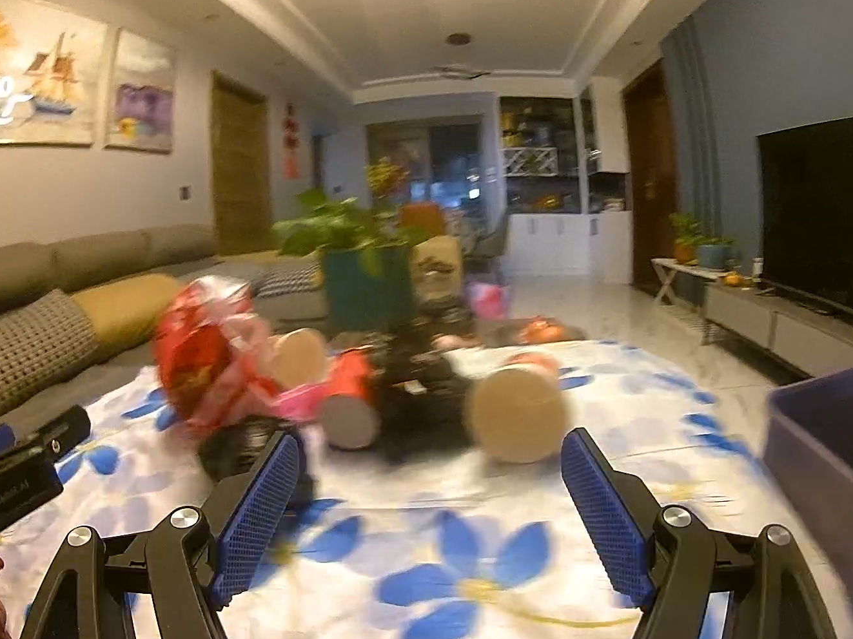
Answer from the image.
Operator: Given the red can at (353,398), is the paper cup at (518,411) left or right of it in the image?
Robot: right
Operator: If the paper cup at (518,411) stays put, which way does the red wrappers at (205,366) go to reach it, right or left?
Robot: right
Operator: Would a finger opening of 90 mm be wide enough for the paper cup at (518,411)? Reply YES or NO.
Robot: YES
